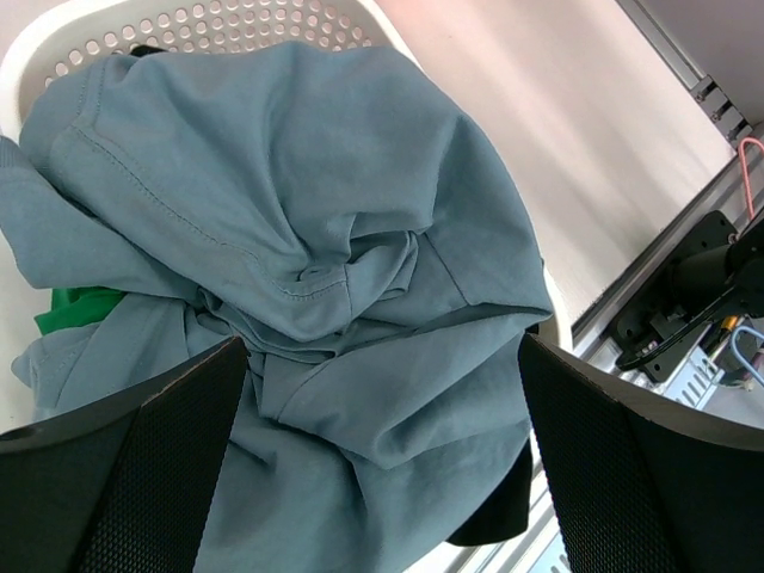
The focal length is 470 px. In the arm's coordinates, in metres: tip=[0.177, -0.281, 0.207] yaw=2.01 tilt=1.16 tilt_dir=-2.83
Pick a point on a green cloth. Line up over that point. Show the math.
Green cloth: at (75, 307)
Spot straight below the gripper: (342, 365)
Offset right in the picture ≈ -0.122 m
Offset up in the picture ≈ 0.029 m
Picture right, in the arm's axes = (cos(yaw), sin(yaw)) = (cos(2.01), sin(2.01)) = (-0.425, 0.905)
Picture up, in the arm's axes = (-sin(yaw), cos(yaw)) = (-0.905, -0.425)
Move = offset right × picture right + offset up × picture up = -0.122 × (-0.425, 0.905) + 0.029 × (-0.905, -0.425) = (0.026, -0.123) m
Target = tip + move = (0.177, -0.281) + (0.026, -0.123) = (0.203, -0.404) m
Length of the move = √(0.026² + (-0.123)²) = 0.126 m
Already lined up (within 0.02 m)? 0.126 ≥ 0.02, so no
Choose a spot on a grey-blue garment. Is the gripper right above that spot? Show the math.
Grey-blue garment: at (293, 197)
Spot straight below the gripper: (342, 365)
Offset right in the picture ≈ -0.025 m
Offset up in the picture ≈ 0.083 m
Picture right, in the arm's axes = (cos(yaw), sin(yaw)) = (cos(2.01), sin(2.01)) = (-0.425, 0.905)
Picture up, in the arm's axes = (-sin(yaw), cos(yaw)) = (-0.905, -0.425)
Move = offset right × picture right + offset up × picture up = -0.025 × (-0.425, 0.905) + 0.083 × (-0.905, -0.425) = (-0.064, -0.058) m
Target = tip + move = (0.177, -0.281) + (-0.064, -0.058) = (0.113, -0.339) m
Length of the move = √((-0.064)² + (-0.058)²) = 0.086 m
Lined up (within 0.02 m)? 0.086 ≥ 0.02, so no
